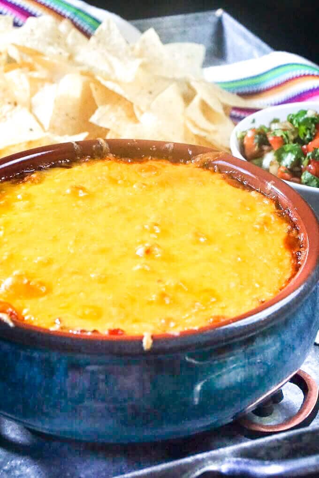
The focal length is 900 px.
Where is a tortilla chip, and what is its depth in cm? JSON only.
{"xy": [74, 108], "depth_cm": 69.1}
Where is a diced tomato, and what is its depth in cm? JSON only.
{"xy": [250, 145], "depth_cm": 65.4}
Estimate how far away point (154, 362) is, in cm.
40.2
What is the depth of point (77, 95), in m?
0.69
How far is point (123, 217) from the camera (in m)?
0.47
